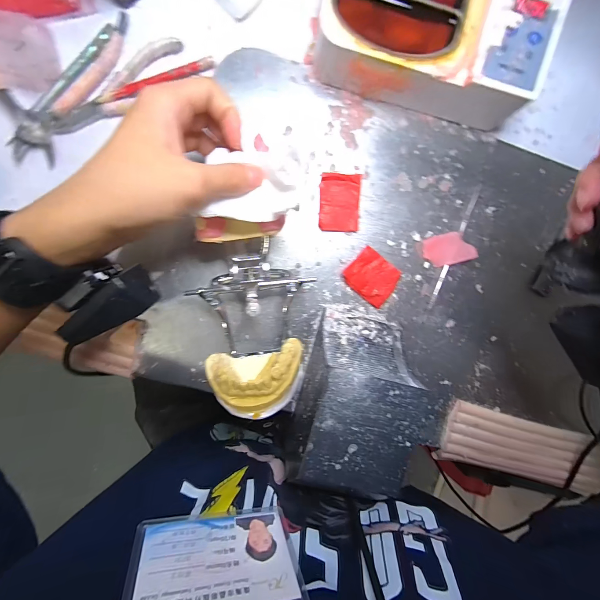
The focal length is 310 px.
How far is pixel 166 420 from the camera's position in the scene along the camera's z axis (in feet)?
1.622

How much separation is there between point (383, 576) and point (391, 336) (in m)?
0.185

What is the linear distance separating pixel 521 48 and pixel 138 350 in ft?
1.378

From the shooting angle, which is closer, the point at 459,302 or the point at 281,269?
the point at 281,269

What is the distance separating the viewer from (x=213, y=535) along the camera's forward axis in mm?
216

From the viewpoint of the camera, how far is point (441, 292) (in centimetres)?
31.8

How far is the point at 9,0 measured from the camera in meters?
0.253

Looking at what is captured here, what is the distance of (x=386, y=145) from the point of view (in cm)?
29.9

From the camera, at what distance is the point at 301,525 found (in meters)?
0.259

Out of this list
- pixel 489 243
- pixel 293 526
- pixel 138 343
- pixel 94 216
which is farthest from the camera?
pixel 489 243

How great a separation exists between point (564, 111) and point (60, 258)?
0.474 meters

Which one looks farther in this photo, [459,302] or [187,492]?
[459,302]

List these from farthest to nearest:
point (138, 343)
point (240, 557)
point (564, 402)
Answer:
1. point (564, 402)
2. point (138, 343)
3. point (240, 557)

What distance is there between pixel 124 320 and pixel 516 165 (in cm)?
39.5

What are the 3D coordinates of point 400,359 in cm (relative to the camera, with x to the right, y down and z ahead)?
(9.5, 5.6, 29.1)

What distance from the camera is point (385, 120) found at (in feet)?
0.980

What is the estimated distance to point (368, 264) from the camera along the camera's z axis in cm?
30.2

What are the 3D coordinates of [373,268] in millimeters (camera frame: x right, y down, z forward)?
(73, -31, 303)

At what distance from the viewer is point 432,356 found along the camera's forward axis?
12.79 inches

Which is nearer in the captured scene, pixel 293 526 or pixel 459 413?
pixel 293 526

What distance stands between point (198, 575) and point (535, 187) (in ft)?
1.454

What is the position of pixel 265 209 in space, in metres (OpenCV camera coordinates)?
(-0.025, -0.065, 0.221)

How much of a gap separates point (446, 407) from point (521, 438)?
9.4 centimetres
